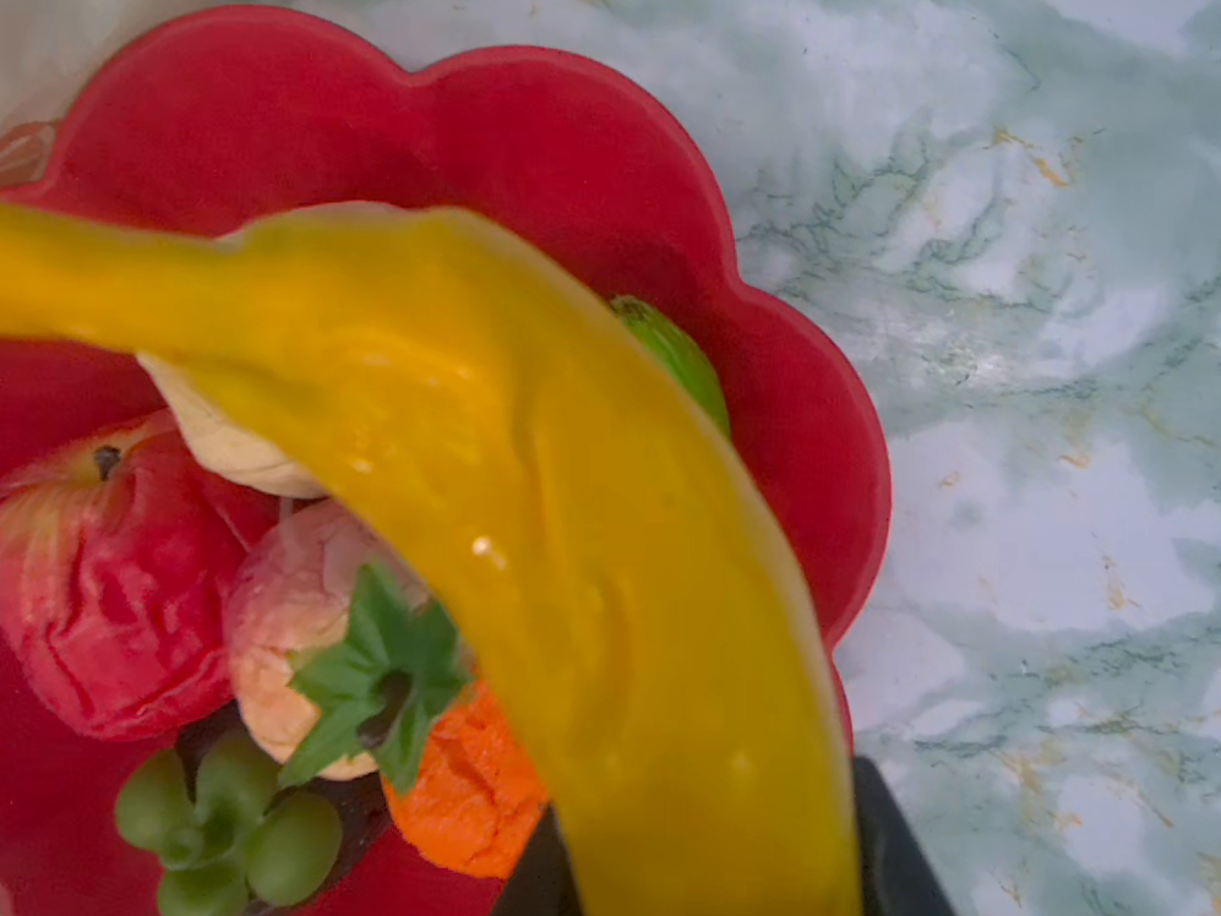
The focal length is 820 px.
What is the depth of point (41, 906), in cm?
20.5
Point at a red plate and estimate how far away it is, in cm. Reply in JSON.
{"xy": [249, 114], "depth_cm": 19.8}
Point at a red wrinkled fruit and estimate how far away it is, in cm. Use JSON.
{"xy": [110, 536], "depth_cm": 17.8}
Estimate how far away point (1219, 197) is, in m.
0.25
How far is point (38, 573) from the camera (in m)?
0.17
